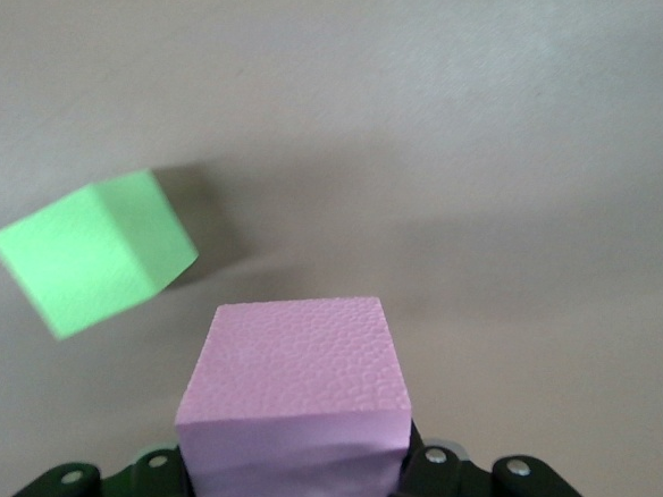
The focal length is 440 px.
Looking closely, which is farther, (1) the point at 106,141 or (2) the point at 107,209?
(1) the point at 106,141

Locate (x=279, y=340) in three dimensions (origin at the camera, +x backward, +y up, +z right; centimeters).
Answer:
(-13.5, -2.8, -1.6)

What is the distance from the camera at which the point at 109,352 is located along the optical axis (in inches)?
11.49

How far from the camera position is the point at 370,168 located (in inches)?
9.97

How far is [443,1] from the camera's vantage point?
0.748 ft

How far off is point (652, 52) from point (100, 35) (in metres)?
0.297

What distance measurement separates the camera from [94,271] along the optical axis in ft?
0.699

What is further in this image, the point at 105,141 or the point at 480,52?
the point at 105,141

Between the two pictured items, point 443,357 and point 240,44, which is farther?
point 443,357

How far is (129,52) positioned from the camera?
0.790 feet

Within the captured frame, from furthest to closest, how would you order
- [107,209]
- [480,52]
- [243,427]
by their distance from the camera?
[480,52] > [107,209] > [243,427]

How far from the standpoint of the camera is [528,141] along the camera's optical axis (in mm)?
245

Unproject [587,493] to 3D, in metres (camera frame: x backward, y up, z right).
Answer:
(-0.309, -0.176, 0.184)

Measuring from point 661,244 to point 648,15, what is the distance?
12.8 centimetres

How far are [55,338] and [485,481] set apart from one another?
0.287m

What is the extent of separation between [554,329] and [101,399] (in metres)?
0.306

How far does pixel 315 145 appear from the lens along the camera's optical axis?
0.823 feet

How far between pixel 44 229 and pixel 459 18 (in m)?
0.233

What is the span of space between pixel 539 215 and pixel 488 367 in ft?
0.339

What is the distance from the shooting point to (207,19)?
235mm

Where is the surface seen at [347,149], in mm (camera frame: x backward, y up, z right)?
(-251, 57, 9)

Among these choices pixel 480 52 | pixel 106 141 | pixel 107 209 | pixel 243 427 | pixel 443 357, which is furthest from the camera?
pixel 443 357

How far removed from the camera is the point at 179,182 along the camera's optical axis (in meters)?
0.260
